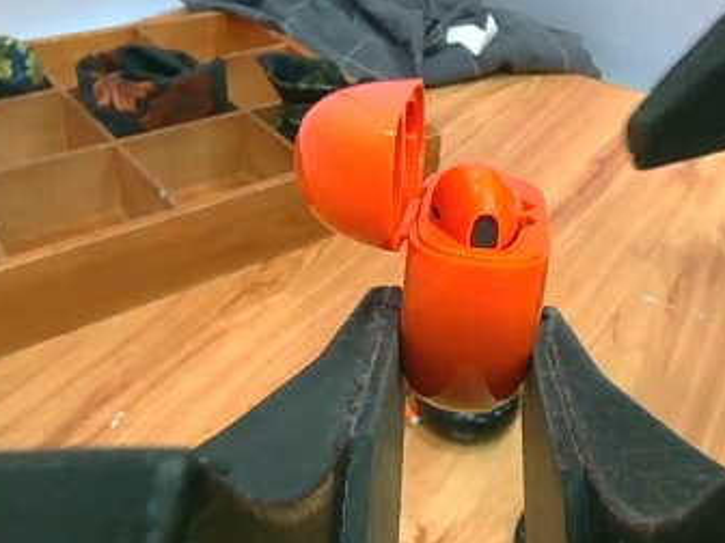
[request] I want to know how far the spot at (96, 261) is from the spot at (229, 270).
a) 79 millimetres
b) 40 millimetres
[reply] a
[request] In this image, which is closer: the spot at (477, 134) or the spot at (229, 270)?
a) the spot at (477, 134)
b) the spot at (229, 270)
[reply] b
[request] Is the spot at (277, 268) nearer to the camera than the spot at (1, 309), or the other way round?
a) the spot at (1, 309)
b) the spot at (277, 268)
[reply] a
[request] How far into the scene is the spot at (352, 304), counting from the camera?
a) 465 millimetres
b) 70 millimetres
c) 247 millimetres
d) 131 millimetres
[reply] a
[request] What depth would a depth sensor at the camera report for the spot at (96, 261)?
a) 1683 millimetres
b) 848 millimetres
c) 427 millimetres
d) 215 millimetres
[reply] c
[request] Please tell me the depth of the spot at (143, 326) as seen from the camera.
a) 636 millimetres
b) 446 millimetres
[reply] b
